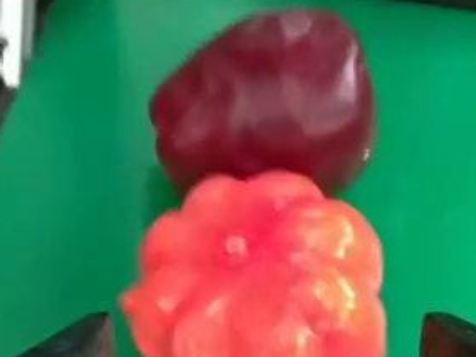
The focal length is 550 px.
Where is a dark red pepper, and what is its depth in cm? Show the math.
Pixel: (264, 95)
Endpoints: (152, 101), (374, 101)
Span in the image = 374 - 152 = 222 px
Physical span ≈ 8.2 cm
Depth = focal length · physical span / span in the image = 550 · 8.2 / 222 = 20.3 cm
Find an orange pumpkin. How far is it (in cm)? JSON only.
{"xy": [258, 297], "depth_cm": 14.6}
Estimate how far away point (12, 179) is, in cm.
23.8
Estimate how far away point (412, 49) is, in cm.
31.4
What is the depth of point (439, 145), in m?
0.273
